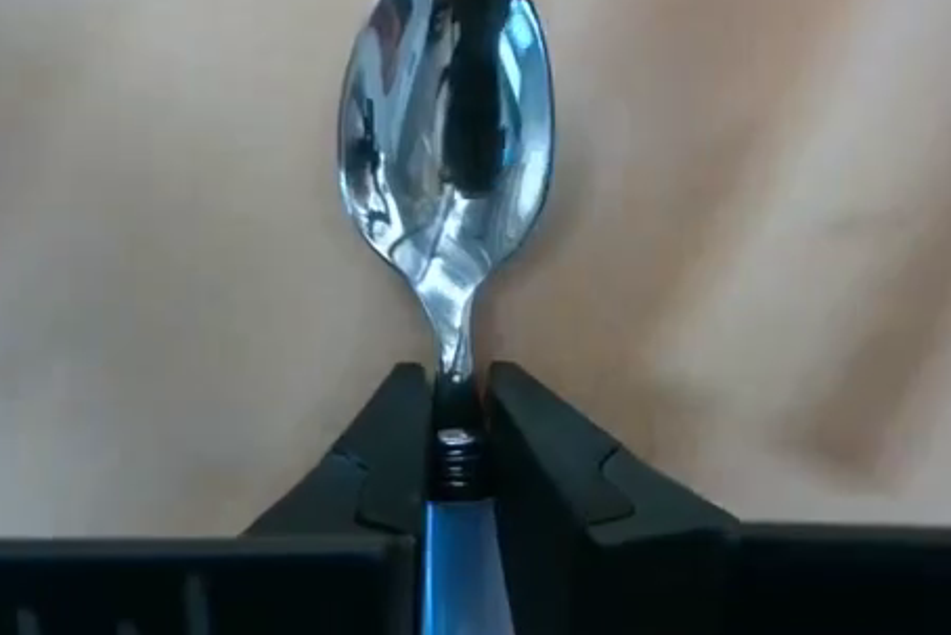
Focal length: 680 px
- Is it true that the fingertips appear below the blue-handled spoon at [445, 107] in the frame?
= yes
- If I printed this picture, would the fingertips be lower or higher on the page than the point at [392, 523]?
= higher
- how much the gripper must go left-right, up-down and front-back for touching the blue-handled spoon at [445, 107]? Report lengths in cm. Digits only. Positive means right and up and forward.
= -0.2, +4.5, +0.6
